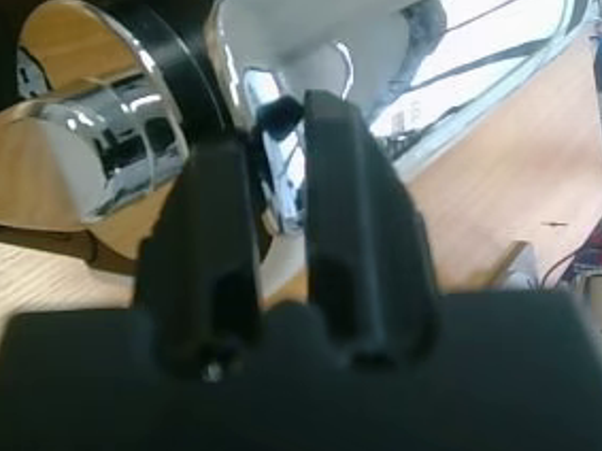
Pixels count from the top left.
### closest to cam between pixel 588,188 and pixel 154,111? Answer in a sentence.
In the comparison between pixel 588,188 and pixel 154,111, the closer to the camera is pixel 154,111.

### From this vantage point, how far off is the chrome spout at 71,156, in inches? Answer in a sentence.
The chrome spout at 71,156 lies at roughly 4.9 inches from the camera.

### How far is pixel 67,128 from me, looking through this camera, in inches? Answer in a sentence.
The camera is separated from pixel 67,128 by 4.8 inches.

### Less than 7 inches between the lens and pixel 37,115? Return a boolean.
True

